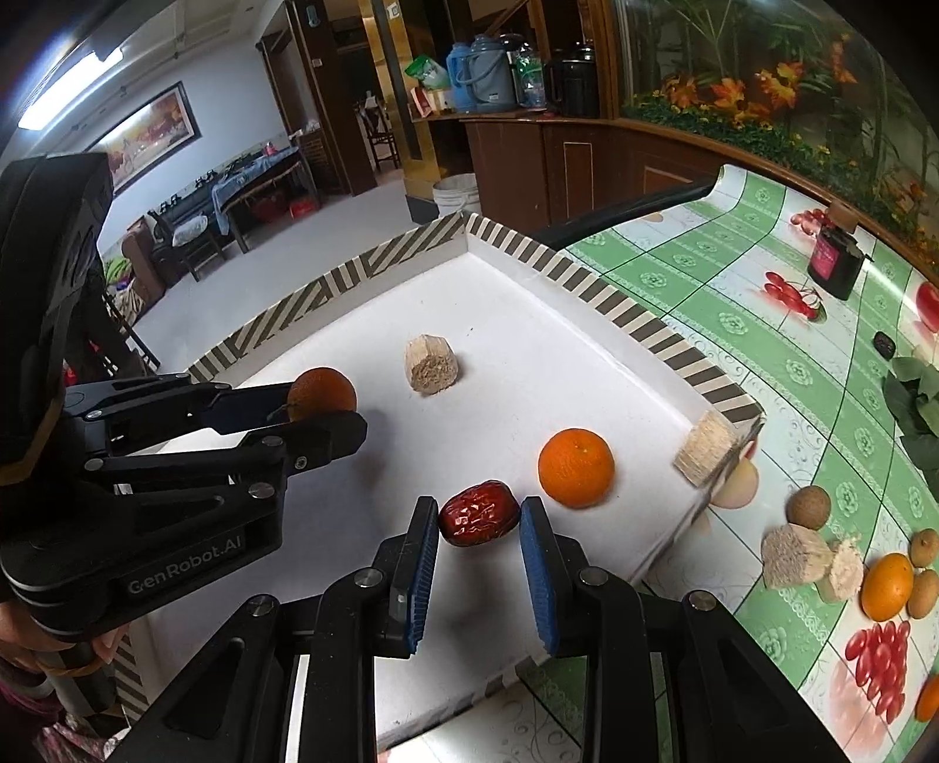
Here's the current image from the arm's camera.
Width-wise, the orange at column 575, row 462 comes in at 1.2 inches.
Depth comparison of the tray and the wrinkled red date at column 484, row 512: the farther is the tray.
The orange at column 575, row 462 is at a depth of 5.1 inches.
